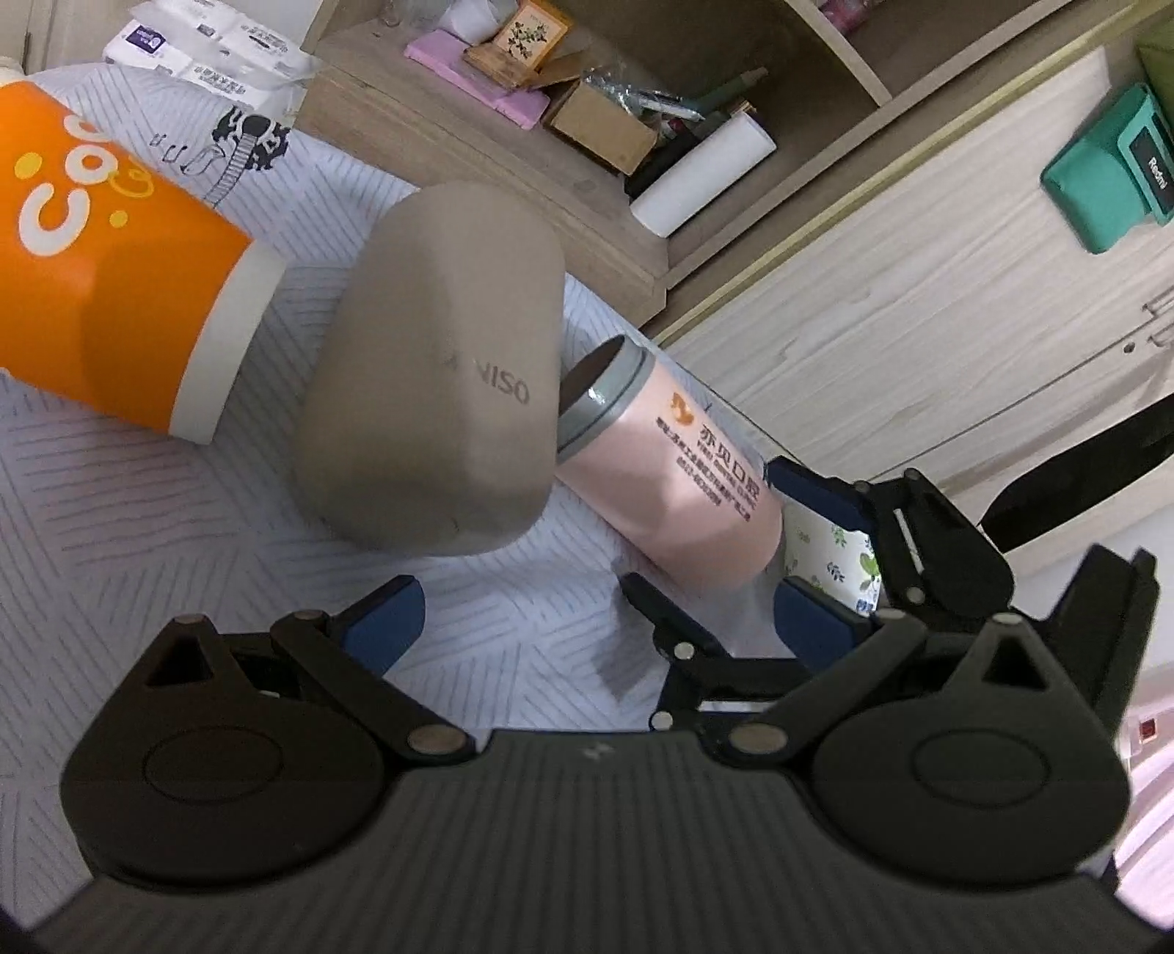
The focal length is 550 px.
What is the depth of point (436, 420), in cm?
12.0
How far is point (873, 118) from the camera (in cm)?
39.7
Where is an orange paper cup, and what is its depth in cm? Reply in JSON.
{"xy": [169, 316], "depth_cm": 9.6}
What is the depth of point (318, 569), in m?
0.148
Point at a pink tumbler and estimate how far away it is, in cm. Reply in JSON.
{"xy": [642, 452], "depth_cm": 19.6}
